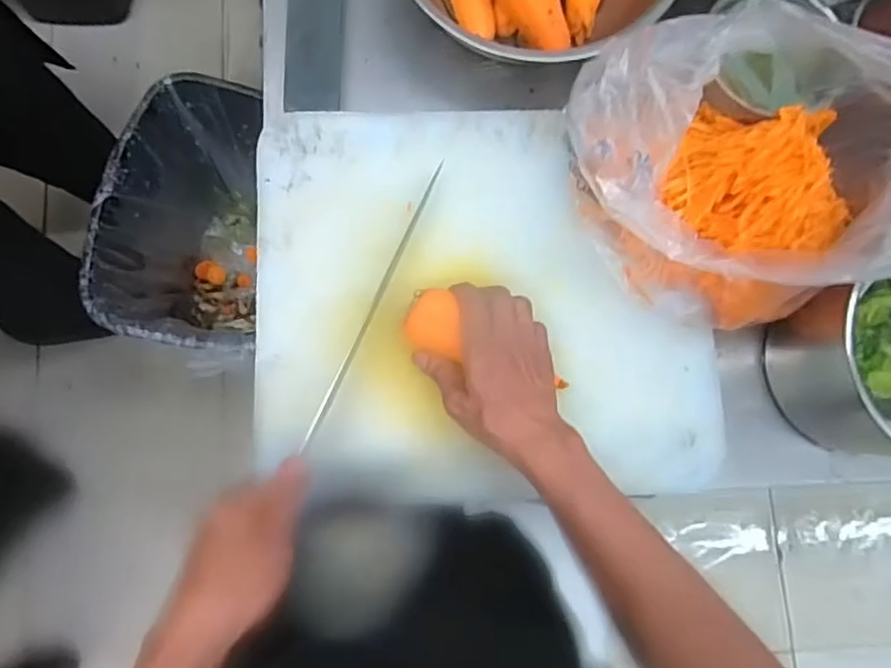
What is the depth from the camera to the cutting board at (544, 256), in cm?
53.2
